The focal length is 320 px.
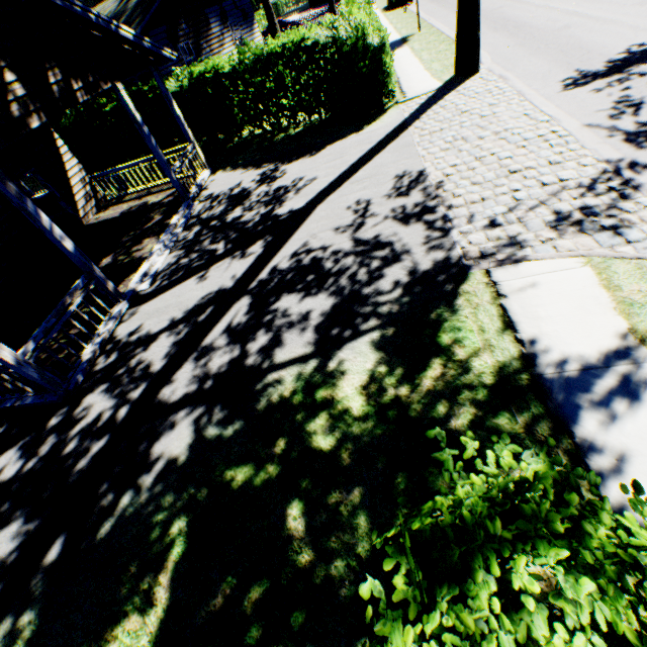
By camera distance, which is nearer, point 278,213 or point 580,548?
point 580,548

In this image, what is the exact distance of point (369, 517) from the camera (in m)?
3.60

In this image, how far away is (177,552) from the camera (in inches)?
154

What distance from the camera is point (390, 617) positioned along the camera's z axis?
136 cm

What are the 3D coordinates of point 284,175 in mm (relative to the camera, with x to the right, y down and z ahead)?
(-1295, -4929, 10766)

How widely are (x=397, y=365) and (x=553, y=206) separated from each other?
4405 mm

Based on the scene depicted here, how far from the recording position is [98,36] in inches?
330

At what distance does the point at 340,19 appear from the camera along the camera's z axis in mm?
10375

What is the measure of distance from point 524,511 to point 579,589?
29 cm

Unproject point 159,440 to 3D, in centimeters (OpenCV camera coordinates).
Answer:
(-258, 183, 507)

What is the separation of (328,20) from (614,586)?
15.6 metres

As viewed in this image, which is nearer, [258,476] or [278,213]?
[258,476]

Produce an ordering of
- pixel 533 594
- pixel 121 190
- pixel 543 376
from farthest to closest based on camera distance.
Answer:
pixel 121 190, pixel 543 376, pixel 533 594

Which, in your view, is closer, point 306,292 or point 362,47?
point 306,292

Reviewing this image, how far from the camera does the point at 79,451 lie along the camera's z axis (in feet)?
17.6

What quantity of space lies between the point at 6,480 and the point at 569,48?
759 inches

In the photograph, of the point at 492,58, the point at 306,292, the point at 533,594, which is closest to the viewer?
the point at 533,594

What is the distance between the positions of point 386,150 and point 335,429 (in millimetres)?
8834

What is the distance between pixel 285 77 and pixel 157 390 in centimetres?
1336

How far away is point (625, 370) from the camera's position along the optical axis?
3.77 metres

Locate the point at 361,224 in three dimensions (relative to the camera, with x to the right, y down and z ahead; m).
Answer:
(0.88, -2.29, 7.52)

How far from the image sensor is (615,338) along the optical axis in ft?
13.3

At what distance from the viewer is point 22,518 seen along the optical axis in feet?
15.8
